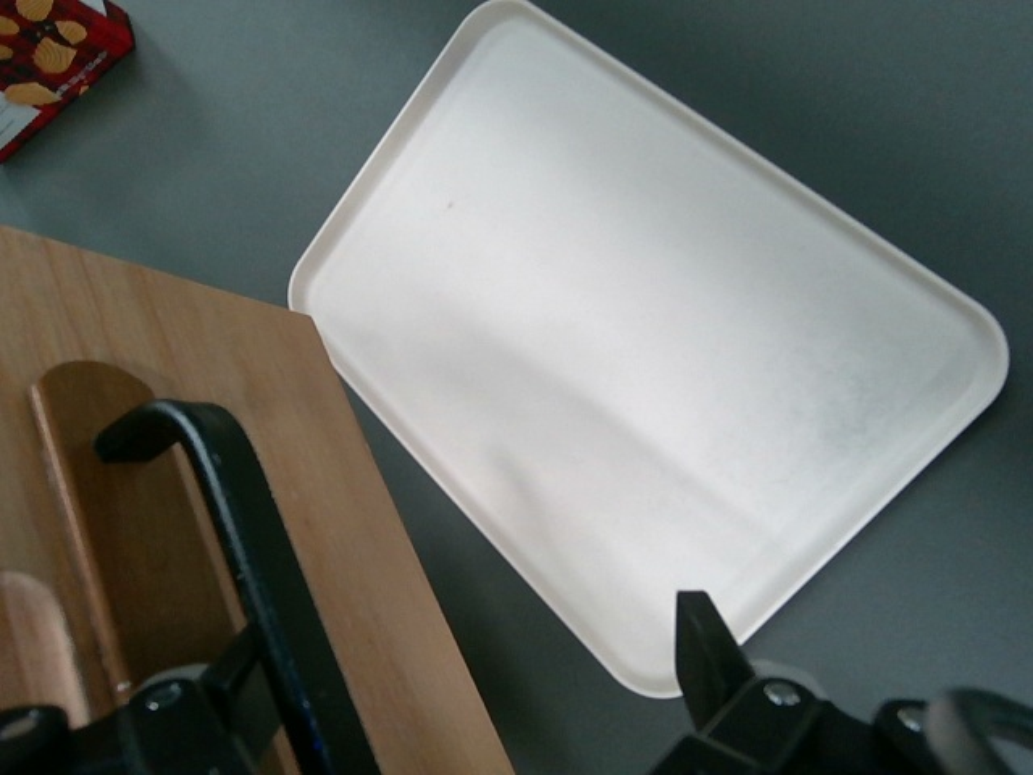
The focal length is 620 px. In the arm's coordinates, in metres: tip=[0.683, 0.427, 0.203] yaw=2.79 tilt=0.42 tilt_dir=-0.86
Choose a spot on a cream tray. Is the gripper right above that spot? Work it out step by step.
Cream tray: pixel (646, 357)
Spot straight below the gripper: (649, 502)
Gap right in the image ≈ 0.000 m
Gap up in the image ≈ 0.084 m
Image right, in the arm's axes = (cos(yaw), sin(yaw)) = (cos(2.79), sin(2.79)) = (-0.939, 0.344)
Image up, in the arm's axes = (-sin(yaw), cos(yaw)) = (-0.344, -0.939)
Move = gap right · image right + gap up · image up = 0.000 · (-0.939, 0.344) + 0.084 · (-0.344, -0.939) = (-0.029, -0.079) m
Target = tip + move = (0.683, 0.427) + (-0.029, -0.079) = (0.654, 0.348) m
Length of the move = √((-0.029)² + (-0.079)²) = 0.084 m
Lined up (within 0.02 m)? 0.084 ≥ 0.02, so no
